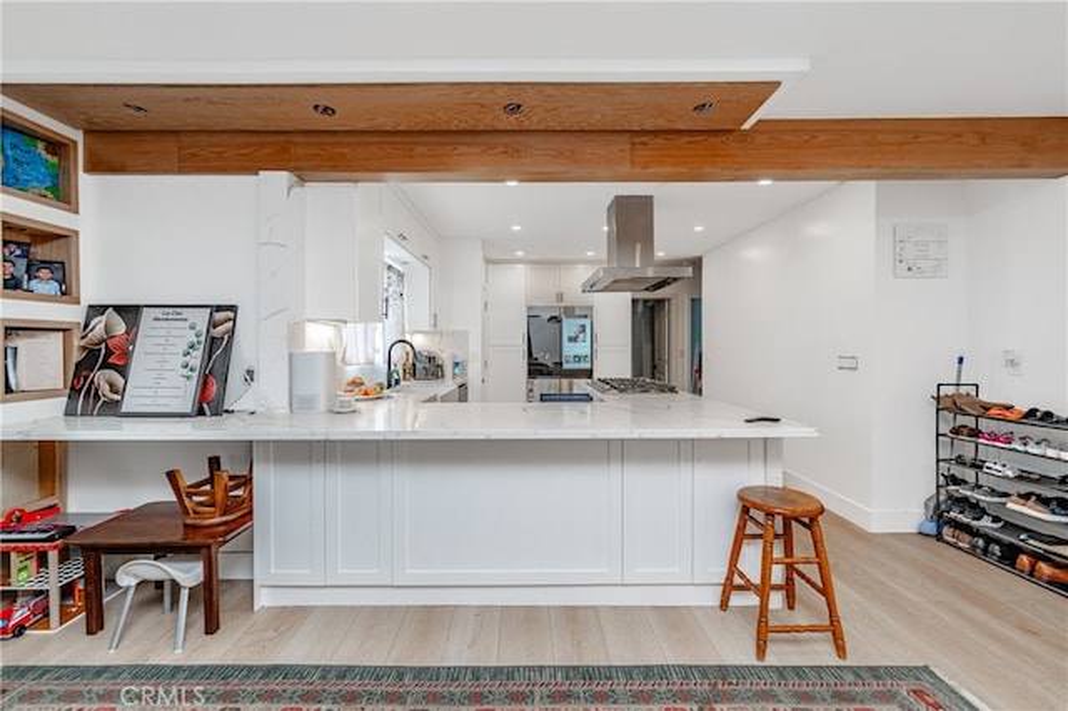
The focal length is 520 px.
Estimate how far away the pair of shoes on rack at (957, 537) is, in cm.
324.4
